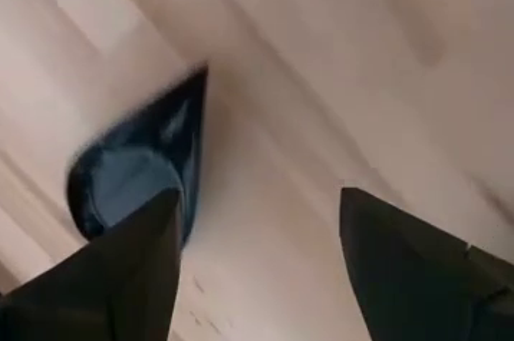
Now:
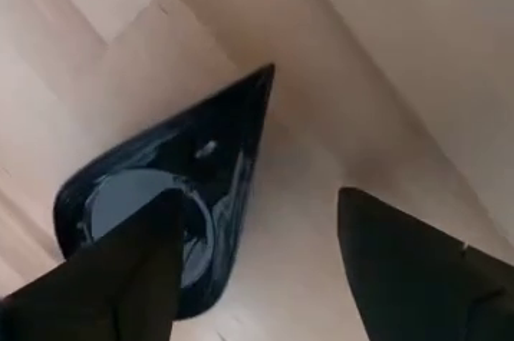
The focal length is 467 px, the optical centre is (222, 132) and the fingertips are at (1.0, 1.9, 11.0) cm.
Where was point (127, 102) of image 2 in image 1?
[116, 98]
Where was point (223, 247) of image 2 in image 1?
[189, 200]
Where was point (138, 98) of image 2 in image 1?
[123, 94]
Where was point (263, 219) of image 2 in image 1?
[213, 175]
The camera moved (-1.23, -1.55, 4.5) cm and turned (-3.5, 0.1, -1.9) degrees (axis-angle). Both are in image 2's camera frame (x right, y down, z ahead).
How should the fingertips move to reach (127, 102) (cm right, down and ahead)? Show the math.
Same point in image 1: (116, 98)
Lens distortion: small
Corrected for the turn = (116, 98) rotated by (3.5, -0.1, 1.9) degrees = (116, 66)
Shift in y = 66 - 102 = -36 px
Pixels from centre = 66 - 132 = -66 px
Depth = (focal length · move down - pixels from centre · move ahead) / shift = (467 · (-1.55) - (-66) · 4.5) / (-36) = (-723.85 - (-297)) / (-36) = -426.85 / (-36) = 11.9 cm
Right of the camera = (x - centre x) · depth / focal length = (127 - 222) · 11.9 / 467 = -2.4 cm
Down from the camera = (y - centre y) · depth / focal length = (102 - 132) · 11.9 / 467 = -0.8 cm
Offset = (right, down, depth) - fingertips = (-2.4, -0.8, 11.9) - (1.0, 1.9, 11.0) = (-3.4, -2.7, 0.9) cm
Between the fingers? no
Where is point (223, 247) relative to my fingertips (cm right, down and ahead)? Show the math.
Same point in image 1: (189, 200)
Lens distortion: small
Corrected for the turn = (189, 200) rotated by (3.5, -0.1, 1.9) degrees = (187, 170)
Shift in y = 170 - 247 = -77 px
Pixels from centre = 170 - 132 = 38 px
Depth = (focal length · move down - pixels from centre · move ahead) / shift = (467 · (-1.55) - 38 · 4.5) / (-77) = (-723.85 - 171) / (-77) = -894.85 / (-77) = 11.6 cm
Right of the camera = (x - centre x) · depth / focal length = (223 - 222) · 11.6 / 467 = 0.0 cm
Down from the camera = (y - centre y) · depth / focal length = (247 - 132) · 11.6 / 467 = 2.9 cm
Offset = (right, down, depth) - fingertips = (0.0, 2.9, 11.6) - (1.0, 1.9, 11.0) = (-1.0, 1.0, 0.6) cm
Between the fingers? maybe
